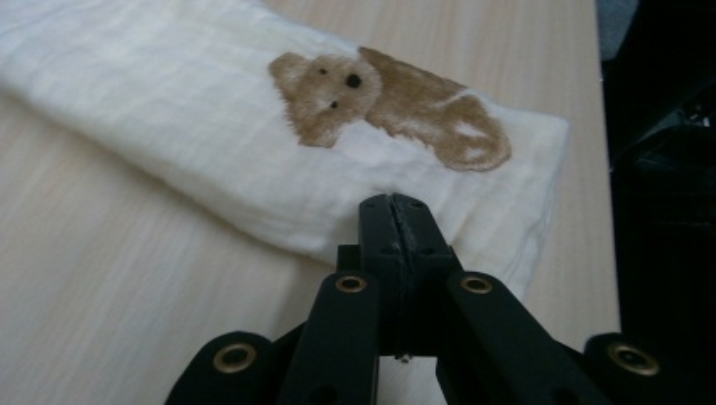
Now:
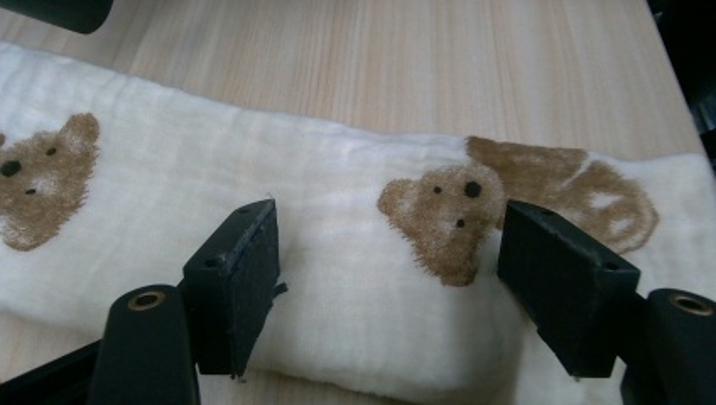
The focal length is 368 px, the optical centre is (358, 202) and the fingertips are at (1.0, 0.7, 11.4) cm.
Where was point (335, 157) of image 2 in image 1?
[248, 17]
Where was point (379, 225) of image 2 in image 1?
[265, 81]
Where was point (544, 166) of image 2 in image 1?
[422, 81]
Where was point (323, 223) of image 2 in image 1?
[220, 62]
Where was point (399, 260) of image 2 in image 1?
[272, 111]
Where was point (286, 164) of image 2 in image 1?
[207, 9]
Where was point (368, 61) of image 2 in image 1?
out of view
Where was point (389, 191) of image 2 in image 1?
[282, 59]
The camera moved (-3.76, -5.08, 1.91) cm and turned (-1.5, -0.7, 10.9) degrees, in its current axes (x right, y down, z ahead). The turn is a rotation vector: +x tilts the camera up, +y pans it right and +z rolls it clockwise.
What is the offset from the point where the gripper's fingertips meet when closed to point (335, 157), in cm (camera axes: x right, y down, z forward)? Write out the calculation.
Same point in image 1: (248, 17)
Lens distortion: small
Corrected for the turn = (248, 17) rotated by (1.5, 0.7, -10.9) degrees = (217, 30)
Shift in y = 30 - 157 = -127 px
Pixels from centre = 30 - 202 = -172 px
Depth = (focal length * move down - pixels from centre * move ahead) / shift = (368 * (-5.08) - (-172) * 1.91) / (-127) = (-1869.44 - (-328.52)) / (-127) = -1540.92 / (-127) = 12.1 cm
Right of the camera = (x - centre x) * depth / focal length = (335 - 358) * 12.1 / 368 = -0.8 cm
Down from the camera = (y - centre y) * depth / focal length = (157 - 202) * 12.1 / 368 = -1.5 cm
From the fingertips = (right, down, depth) - fingertips = (-0.8, -1.5, 12.1) - (1.0, 0.7, 11.4) = (-1.8, -2.2, 0.7) cm
Between the fingers? no
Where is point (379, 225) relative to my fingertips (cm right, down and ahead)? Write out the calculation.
Same point in image 1: (265, 81)
Lens distortion: small
Corrected for the turn = (265, 81) rotated by (1.5, 0.7, -10.9) degrees = (247, 90)
Shift in y = 90 - 225 = -135 px
Pixels from centre = 90 - 202 = -112 px
Depth = (focal length * move down - pixels from centre * move ahead) / shift = (368 * (-5.08) - (-112) * 1.91) / (-135) = (-1869.44 - (-213.92)) / (-135) = -1655.52 / (-135) = 12.3 cm
Right of the camera = (x - centre x) * depth / focal length = (379 - 358) * 12.3 / 368 = 0.7 cm
Down from the camera = (y - centre y) * depth / focal length = (225 - 202) * 12.3 / 368 = 0.8 cm
From the fingertips = (right, down, depth) - fingertips = (0.7, 0.8, 12.3) - (1.0, 0.7, 11.4) = (-0.3, 0.1, 0.9) cm
Between the fingers? maybe
